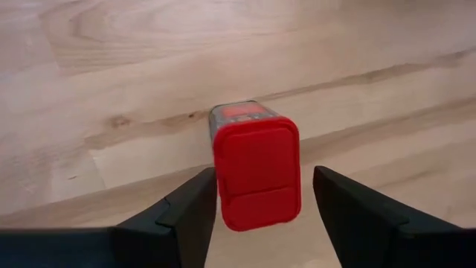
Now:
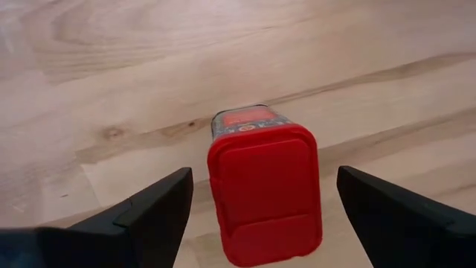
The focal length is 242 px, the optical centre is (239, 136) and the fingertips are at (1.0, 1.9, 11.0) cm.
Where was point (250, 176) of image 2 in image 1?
[247, 157]
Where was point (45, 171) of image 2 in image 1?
[55, 155]
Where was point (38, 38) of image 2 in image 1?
[56, 34]
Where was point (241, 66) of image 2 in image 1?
[235, 67]
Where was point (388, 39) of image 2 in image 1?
[360, 49]
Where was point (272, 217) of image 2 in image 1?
[262, 189]
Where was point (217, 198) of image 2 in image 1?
[220, 174]
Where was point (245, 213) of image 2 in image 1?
[241, 186]
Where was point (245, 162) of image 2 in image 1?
[244, 145]
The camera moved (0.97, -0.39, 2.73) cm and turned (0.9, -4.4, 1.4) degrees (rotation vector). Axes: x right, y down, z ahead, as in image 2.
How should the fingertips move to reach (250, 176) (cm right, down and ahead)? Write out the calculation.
In image 1: (247, 157)
Lens distortion: small
Corrected for the turn = (247, 157) rotated by (-0.9, 4.4, -1.4) degrees = (266, 161)
Shift in x = 266 - 250 = 16 px
Pixels from centre = 266 - 239 = 27 px
Depth = (focal length * move right - pixels from centre * move ahead) / shift = (242 * 0.97 - 27 * 2.73) / 16 = (234.74 - 73.71) / 16 = 161.03 / 16 = 10.1 cm
Right of the camera = (x - centre x) * depth / focal length = (250 - 239) * 10.1 / 242 = 0.5 cm
Down from the camera = (y - centre y) * depth / focal length = (176 - 136) * 10.1 / 242 = 1.7 cm
From the fingertips = (right, down, depth) - fingertips = (0.5, 1.7, 10.1) - (1.0, 1.9, 11.0) = (-0.5, -0.2, -0.9) cm
Would closing now pinch that exact spot? yes
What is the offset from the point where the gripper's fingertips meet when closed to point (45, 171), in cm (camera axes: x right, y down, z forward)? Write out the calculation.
In image 1: (55, 155)
Lens distortion: small
Corrected for the turn = (55, 155) rotated by (-0.9, 4.4, -1.4) degrees = (83, 162)
Shift in x = 83 - 45 = 38 px
Pixels from centre = 83 - 239 = -156 px
Depth = (focal length * move right - pixels from centre * move ahead) / shift = (242 * 0.97 - (-156) * 2.73) / 38 = (234.74 - (-425.88)) / 38 = 660.62 / 38 = 17.4 cm
Right of the camera ≈ -14.2 cm
Down from the camera ≈ 2.6 cm
From the fingertips = (right, down, depth) - fingertips = (-14.2, 2.6, 17.4) - (1.0, 1.9, 11.0) = (-15.2, 0.7, 6.4) cm
Would closing now pinch that exact spot? no
